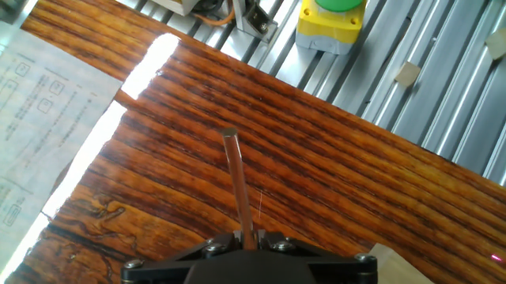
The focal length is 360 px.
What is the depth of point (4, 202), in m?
0.421
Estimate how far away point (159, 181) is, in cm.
42.2
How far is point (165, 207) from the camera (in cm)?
41.6
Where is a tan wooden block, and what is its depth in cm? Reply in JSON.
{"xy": [406, 77], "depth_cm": 42.8}
